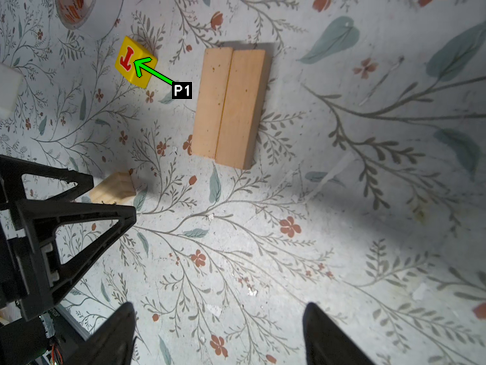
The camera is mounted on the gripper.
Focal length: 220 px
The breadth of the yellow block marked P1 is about 34 mm.
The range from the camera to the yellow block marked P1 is 194 mm.
